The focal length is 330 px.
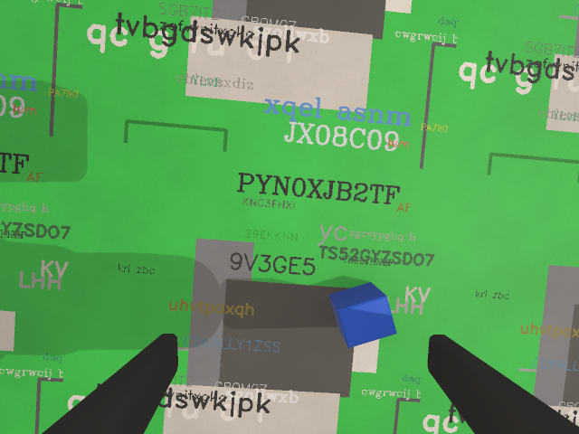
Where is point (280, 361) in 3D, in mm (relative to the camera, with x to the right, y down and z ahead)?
(-5, 77, 177)

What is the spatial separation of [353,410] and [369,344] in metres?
0.037

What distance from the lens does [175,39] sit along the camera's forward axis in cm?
16.7

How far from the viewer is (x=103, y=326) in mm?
173

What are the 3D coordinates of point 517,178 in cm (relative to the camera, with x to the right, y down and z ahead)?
(12.1, -2.0, 17.8)

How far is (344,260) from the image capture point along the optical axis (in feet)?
0.578

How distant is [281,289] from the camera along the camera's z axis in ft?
0.576

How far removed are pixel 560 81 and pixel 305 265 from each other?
16.6 centimetres

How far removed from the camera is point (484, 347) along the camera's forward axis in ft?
0.595

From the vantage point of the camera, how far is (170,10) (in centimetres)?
16.6

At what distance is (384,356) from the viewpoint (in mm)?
179

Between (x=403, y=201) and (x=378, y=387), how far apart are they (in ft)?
0.332

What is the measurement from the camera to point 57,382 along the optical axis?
0.568ft

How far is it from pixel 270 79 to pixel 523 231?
15.7 cm
